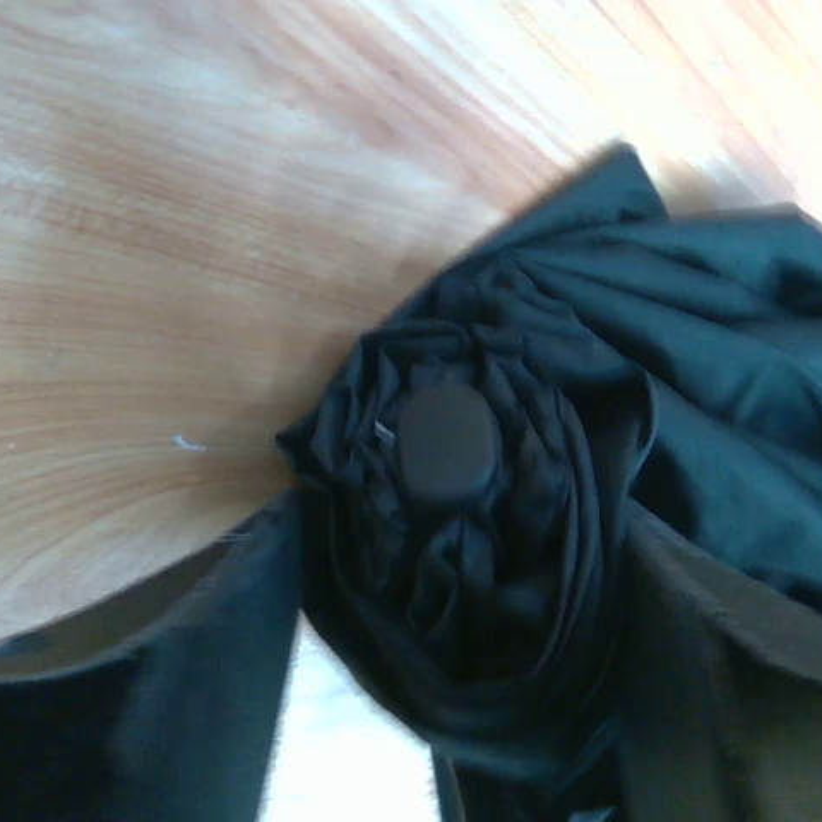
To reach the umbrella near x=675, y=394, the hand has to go right.
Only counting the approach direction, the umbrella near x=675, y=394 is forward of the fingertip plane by 35 millimetres.
